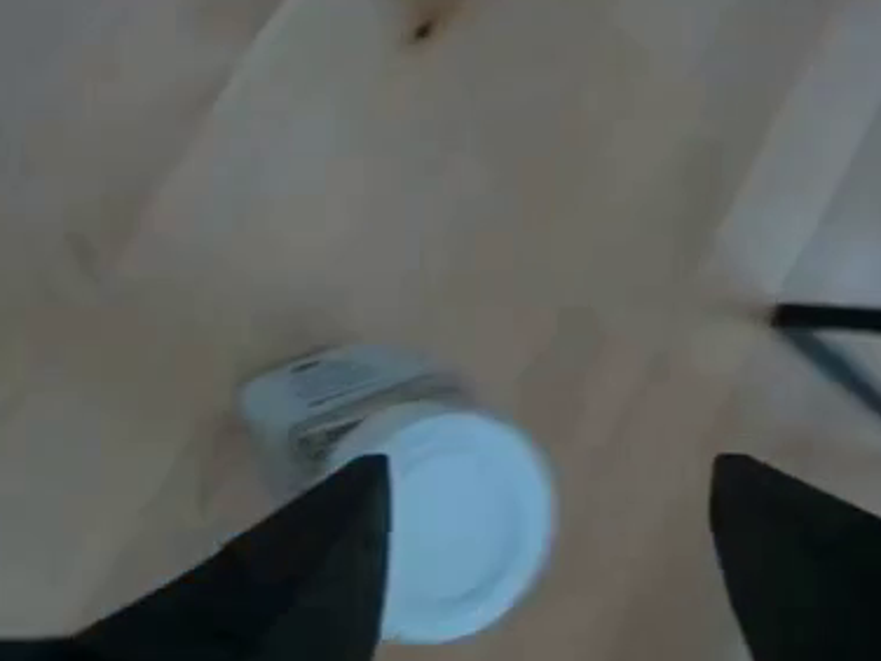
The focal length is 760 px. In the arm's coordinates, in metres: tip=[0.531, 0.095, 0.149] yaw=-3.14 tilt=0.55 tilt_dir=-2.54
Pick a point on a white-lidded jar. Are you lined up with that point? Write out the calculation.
White-lidded jar: at (427, 516)
Spot straight below the gripper: (462, 449)
Error right in the picture ≈ -0.007 m
Error up in the picture ≈ -0.012 m
Picture right, in the arm's axes = (cos(yaw), sin(yaw)) = (cos(-3.14), sin(-3.14)) = (-1.000, -0.002)
Picture up, in the arm's axes = (-sin(yaw), cos(yaw)) = (0.002, -1.000)
Move = error right × picture right + error up × picture up = -0.007 × (-1.000, -0.002) + (-0.012) × (0.002, -1.000) = (0.007, 0.012) m
New position = tip + move = (0.531, 0.095) + (0.007, 0.012) = (0.538, 0.107) m
Length of the move = √(0.007² + 0.012²) = 0.014 m
Lined up (within 0.02 m)? 0.014 < 0.02, so yes
